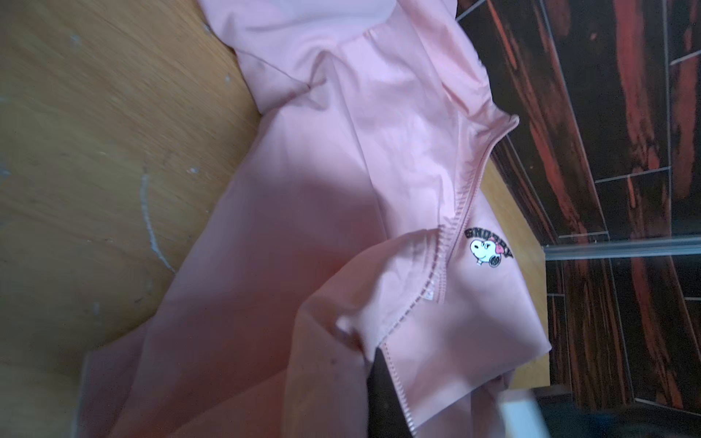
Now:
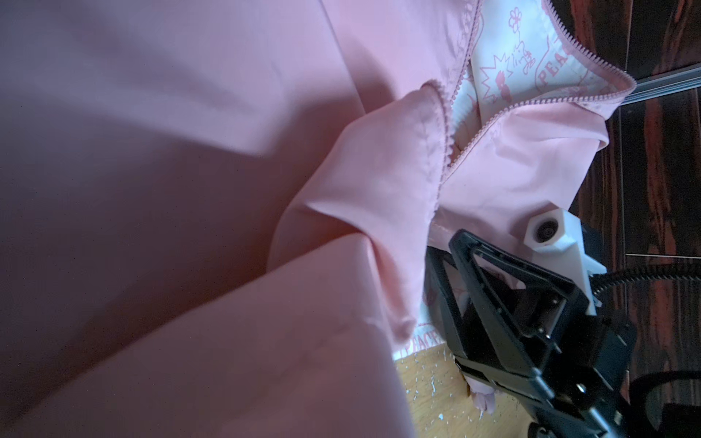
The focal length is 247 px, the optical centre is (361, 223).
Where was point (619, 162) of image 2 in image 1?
[615, 305]
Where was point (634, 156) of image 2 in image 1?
[628, 302]
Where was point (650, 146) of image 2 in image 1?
[641, 297]
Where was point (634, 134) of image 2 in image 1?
[625, 284]
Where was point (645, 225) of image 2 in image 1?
[648, 371]
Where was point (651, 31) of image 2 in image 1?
[617, 210]
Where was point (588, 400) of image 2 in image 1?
out of view
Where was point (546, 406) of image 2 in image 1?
out of view
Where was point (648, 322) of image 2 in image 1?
out of view
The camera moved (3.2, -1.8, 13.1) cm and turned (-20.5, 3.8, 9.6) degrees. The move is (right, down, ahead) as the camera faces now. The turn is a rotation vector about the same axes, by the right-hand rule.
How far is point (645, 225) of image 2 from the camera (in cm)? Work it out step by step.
Match in image 1: (648, 371)
Lens distortion: small, but non-square pixels can throw off triangulation
Depth ≈ 52.7 cm
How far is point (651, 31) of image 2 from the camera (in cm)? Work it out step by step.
Match in image 1: (617, 210)
Lens distortion: small, but non-square pixels can throw off triangulation
Depth ≈ 44.9 cm
